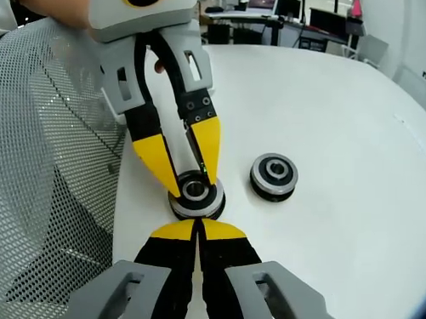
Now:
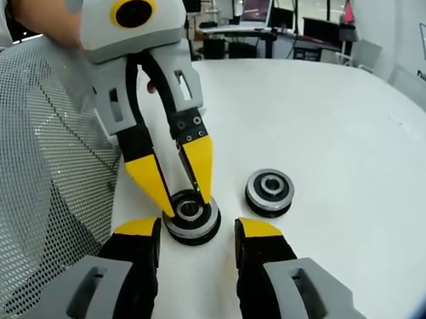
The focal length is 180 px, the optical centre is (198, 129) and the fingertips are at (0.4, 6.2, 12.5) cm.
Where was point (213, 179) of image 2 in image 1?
[220, 161]
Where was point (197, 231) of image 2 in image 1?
[202, 212]
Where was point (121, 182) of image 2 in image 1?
[127, 162]
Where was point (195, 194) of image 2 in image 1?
[202, 175]
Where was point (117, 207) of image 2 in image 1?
[123, 187]
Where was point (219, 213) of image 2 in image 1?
[224, 194]
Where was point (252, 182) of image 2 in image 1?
[257, 165]
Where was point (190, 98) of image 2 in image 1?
[200, 78]
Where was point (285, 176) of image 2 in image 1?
[289, 161]
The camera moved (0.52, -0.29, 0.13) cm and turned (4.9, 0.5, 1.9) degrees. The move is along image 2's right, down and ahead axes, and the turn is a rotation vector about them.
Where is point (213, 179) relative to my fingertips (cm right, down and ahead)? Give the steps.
Same point in image 1: (220, 161)
Lens distortion: small
With the camera's turn undone = (220, 161) rotated by (-4.9, -0.5, -1.9) degrees = (220, 176)
Disparity in x = 220 - 213 = 7 px, too small to triangulate
Estimated depth ~ 17.1 cm
Right of the camera ~ 1.5 cm
Down from the camera ~ 4.9 cm
Offset = (right, down, depth) - fingertips = (1.5, 4.9, 17.1) - (0.4, 6.2, 12.5) = (1.1, -1.3, 4.6) cm
Between the fingers? no
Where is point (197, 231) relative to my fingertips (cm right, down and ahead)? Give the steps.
Same point in image 1: (202, 212)
Lens distortion: too large to triangulate
Estimated depth ~ 11.1 cm
Right of the camera ~ 0.0 cm
Down from the camera ~ 7.1 cm
Offset = (right, down, depth) - fingertips = (0.0, 7.1, 11.1) - (0.4, 6.2, 12.5) = (-0.4, 0.9, -1.4) cm
Between the fingers? yes
